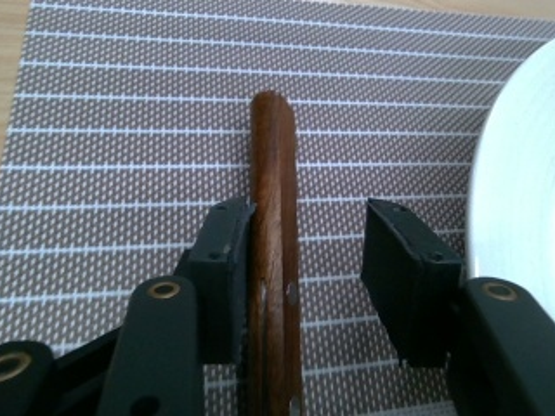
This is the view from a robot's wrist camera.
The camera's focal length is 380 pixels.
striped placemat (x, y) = x=122, y=130
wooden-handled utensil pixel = x=271, y=165
